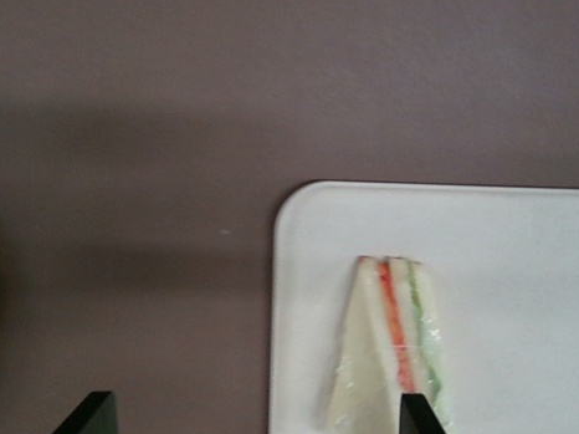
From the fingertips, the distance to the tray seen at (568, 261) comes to 11.1 inches.
